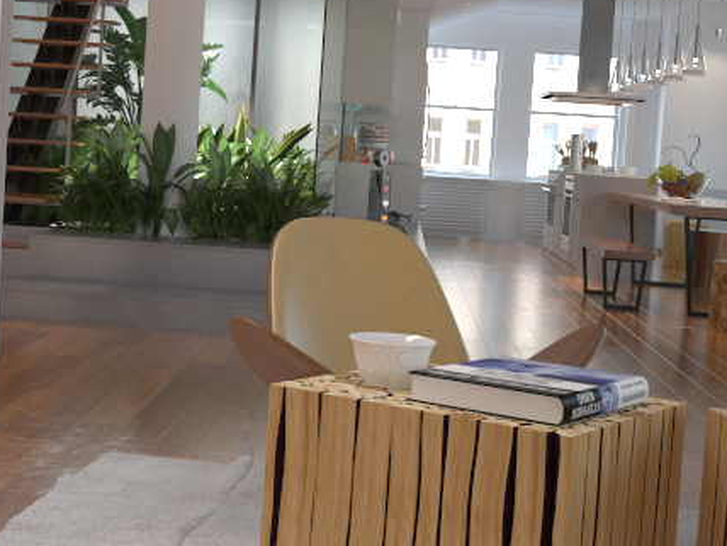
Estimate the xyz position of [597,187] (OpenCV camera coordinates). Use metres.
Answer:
(1.87, -0.69, 12.25)

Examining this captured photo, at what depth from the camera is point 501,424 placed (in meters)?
2.33

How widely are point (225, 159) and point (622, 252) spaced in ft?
8.82

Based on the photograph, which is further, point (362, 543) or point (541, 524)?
point (362, 543)

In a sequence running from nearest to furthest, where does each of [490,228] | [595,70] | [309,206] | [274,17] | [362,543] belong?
[362,543]
[309,206]
[274,17]
[595,70]
[490,228]

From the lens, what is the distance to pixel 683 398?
245 inches

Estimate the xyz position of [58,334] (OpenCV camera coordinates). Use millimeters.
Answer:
(-1386, 278, 6776)

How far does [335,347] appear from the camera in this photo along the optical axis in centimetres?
385

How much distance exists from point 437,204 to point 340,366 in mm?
13403

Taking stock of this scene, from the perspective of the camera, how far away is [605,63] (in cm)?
1436

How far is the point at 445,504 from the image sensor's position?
2.39 metres

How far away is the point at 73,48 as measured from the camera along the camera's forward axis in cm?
1004

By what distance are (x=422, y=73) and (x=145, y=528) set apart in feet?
37.0

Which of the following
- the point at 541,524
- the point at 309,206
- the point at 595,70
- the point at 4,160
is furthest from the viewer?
the point at 595,70

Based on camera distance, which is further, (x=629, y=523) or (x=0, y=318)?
(x=0, y=318)

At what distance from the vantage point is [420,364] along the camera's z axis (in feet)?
8.53

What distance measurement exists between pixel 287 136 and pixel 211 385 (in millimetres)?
5673

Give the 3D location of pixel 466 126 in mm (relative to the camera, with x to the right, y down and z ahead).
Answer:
(1158, -1660, 17178)

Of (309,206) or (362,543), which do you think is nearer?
(362,543)

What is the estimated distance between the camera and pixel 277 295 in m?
3.79

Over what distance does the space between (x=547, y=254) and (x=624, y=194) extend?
3.24 metres

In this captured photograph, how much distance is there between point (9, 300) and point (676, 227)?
27.3 feet

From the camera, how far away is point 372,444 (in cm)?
245
